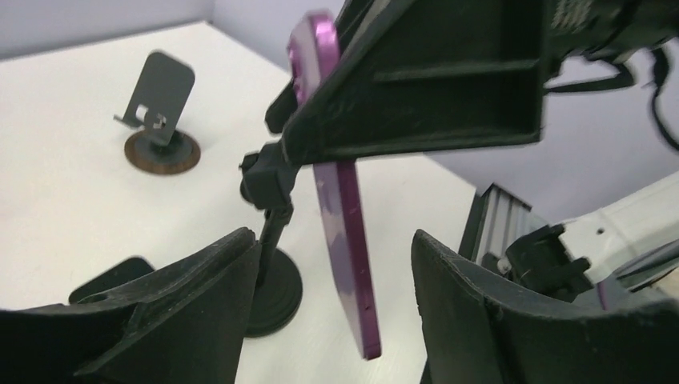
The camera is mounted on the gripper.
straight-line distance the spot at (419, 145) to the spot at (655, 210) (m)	0.38
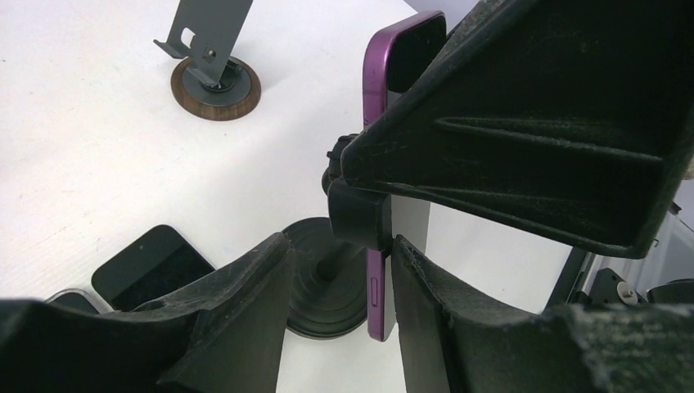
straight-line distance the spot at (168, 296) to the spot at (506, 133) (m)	0.09
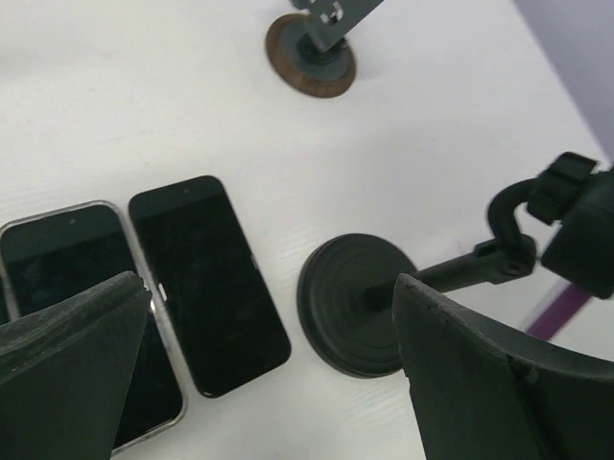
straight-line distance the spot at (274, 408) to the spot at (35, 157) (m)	0.23
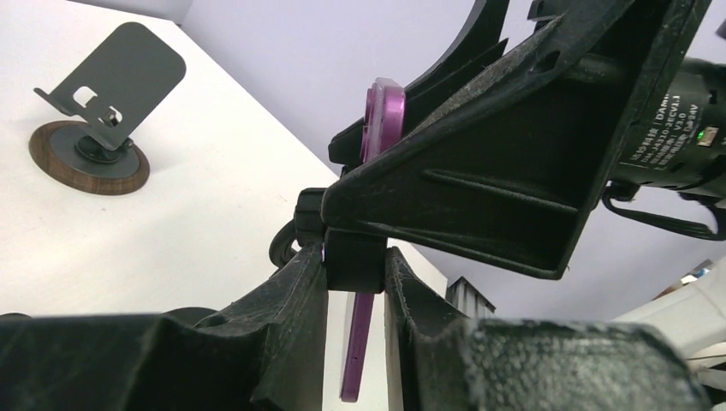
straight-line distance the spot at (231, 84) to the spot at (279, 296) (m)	0.65
